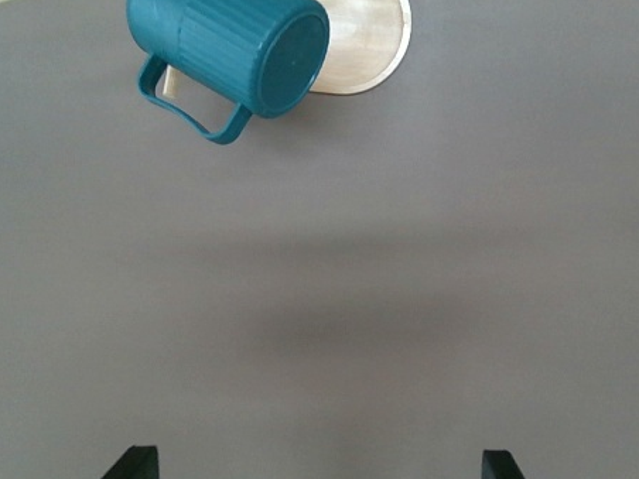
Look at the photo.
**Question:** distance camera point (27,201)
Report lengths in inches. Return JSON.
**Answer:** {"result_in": 24}

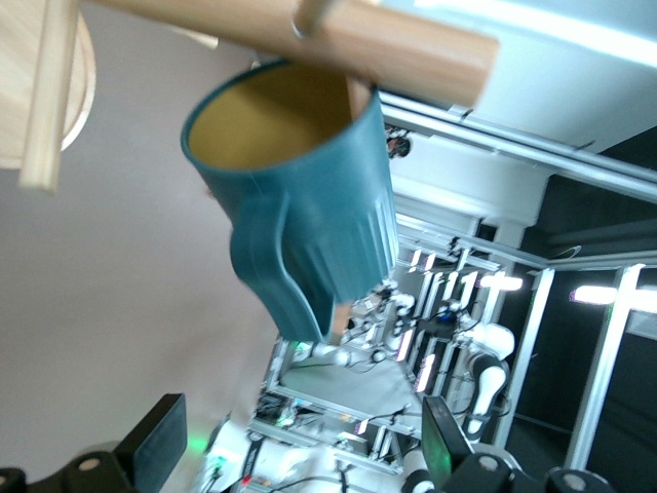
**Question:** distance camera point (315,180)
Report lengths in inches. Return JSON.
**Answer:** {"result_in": 6}

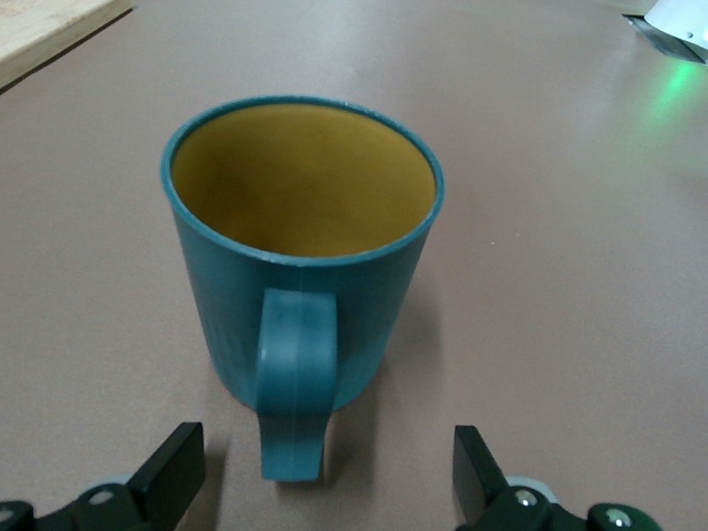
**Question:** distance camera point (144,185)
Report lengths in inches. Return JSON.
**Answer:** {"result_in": 9}

